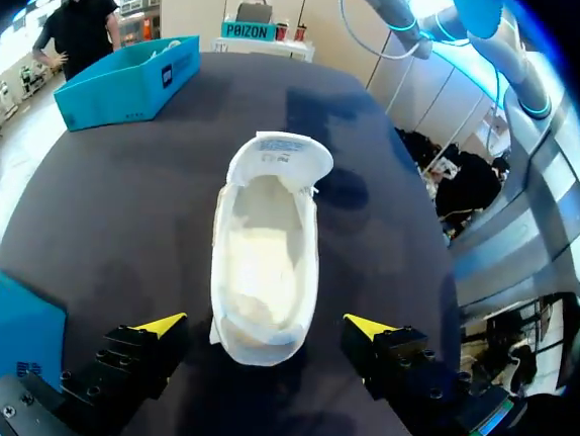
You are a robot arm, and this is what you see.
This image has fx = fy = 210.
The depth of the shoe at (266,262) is 24.7cm.
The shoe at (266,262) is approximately 8.6cm in width.
